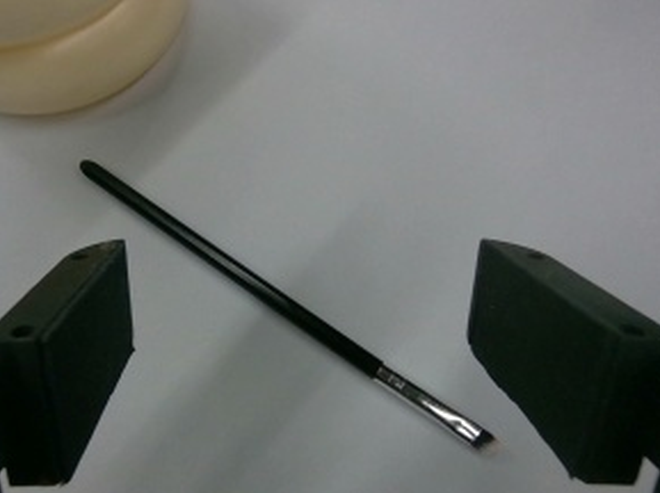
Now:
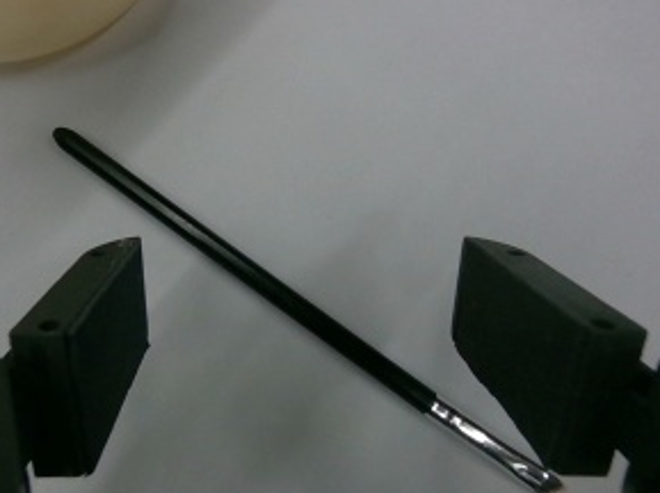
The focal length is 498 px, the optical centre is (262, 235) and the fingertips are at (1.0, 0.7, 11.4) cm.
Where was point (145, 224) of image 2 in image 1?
[151, 236]
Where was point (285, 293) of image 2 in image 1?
[276, 295]
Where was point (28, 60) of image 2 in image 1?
[65, 112]
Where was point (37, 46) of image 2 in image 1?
[73, 99]
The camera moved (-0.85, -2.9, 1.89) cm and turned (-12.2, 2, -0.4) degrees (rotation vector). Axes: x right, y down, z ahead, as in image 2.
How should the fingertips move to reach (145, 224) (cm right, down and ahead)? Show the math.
Same point in image 1: (151, 236)
Lens distortion: small
With the camera's turn undone = (151, 236) rotated by (12.2, -2, 0.4) degrees = (130, 127)
Disparity in y = 127 − 224 = -97 px
Pixels from centre = 127 − 235 = -108 px
Depth = (focal length × move down − pixels from centre × move ahead) / disparity = (498 × (-2.9) − (-108) × 1.89) / (-97) = (-1444.2 − (-204.12)) / (-97) = -1240.08 / (-97) = 12.8 cm
Right of the camera = (x − centre x) × depth / focal length = (145 − 262) × 12.8 / 498 = -3.0 cm
Down from the camera = (y − centre y) × depth / focal length = (224 − 235) × 12.8 / 498 = -0.3 cm
Offset = (right, down, depth) − fingertips = (-3.0, -0.3, 12.8) − (1.0, 0.7, 11.4) = (-4.0, -1.0, 1.4) cm
Between the fingers? no
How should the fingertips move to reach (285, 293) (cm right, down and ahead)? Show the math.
Same point in image 1: (276, 295)
Lens distortion: small
With the camera's turn undone = (276, 295) rotated by (12.2, -2, 0.4) degrees = (258, 189)
Disparity in y = 189 − 293 = -104 px
Pixels from centre = 189 − 235 = -46 px
Depth = (focal length × move down − pixels from centre × move ahead) / disparity = (498 × (-2.9) − (-46) × 1.89) / (-104) = (-1444.2 − (-86.94)) / (-104) = -1357.26 / (-104) = 13.1 cm
Right of the camera = (x − centre x) × depth / focal length = (285 − 262) × 13.1 / 498 = 0.6 cm
Down from the camera = (y − centre y) × depth / focal length = (293 − 235) × 13.1 / 498 = 1.5 cm
Offset = (right, down, depth) − fingertips = (0.6, 1.5, 13.1) − (1.0, 0.7, 11.4) = (-0.4, 0.8, 1.7) cm
Between the fingers? maybe
